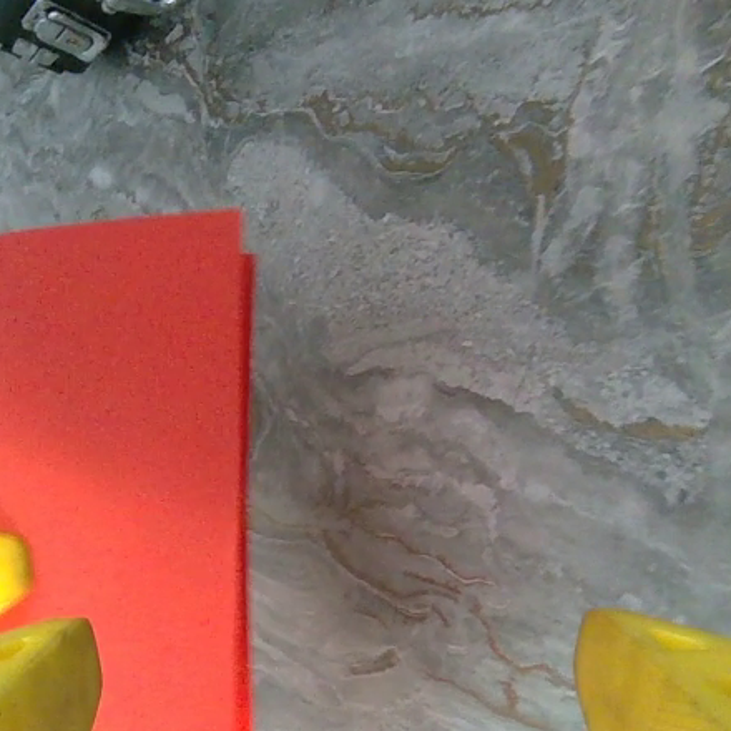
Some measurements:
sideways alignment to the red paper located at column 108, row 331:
0.057 m left
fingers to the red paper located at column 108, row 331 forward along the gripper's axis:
0.086 m
